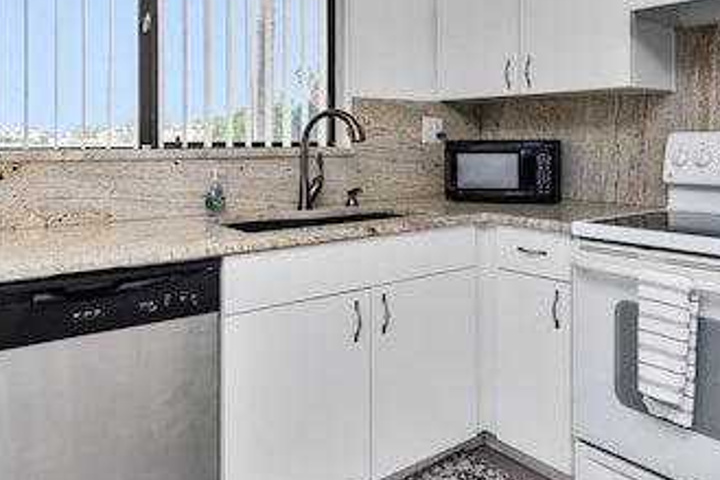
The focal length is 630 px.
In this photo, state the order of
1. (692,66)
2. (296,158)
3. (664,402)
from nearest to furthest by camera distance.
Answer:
1. (664,402)
2. (692,66)
3. (296,158)

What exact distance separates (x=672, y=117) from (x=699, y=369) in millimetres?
1080

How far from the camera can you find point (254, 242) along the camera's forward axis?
1833mm

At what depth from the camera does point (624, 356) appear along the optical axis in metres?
1.87

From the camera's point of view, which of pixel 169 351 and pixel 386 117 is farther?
pixel 386 117

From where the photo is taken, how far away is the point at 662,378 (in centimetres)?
169

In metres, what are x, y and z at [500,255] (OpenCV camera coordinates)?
(0.52, 0.05, 2.29)

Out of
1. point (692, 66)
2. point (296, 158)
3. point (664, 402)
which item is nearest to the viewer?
point (664, 402)

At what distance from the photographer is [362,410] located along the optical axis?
2.12m

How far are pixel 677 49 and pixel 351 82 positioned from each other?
138 centimetres

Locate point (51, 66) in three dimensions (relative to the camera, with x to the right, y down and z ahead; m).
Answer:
(-1.00, -0.58, 2.12)

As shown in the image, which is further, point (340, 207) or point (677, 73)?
point (340, 207)

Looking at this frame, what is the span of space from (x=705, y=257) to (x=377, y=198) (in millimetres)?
1537

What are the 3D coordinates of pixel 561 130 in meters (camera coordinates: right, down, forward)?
(0.93, -0.50, 2.75)

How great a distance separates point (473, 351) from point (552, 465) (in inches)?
18.0

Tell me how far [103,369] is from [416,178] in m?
1.71

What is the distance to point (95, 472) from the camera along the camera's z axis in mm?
1690

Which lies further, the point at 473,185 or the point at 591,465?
the point at 473,185

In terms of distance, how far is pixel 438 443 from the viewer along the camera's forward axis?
2.33 meters

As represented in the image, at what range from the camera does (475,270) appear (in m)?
2.35

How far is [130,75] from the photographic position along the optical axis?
2.27 meters

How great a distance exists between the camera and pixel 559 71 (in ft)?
7.72

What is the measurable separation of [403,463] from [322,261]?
2.58ft
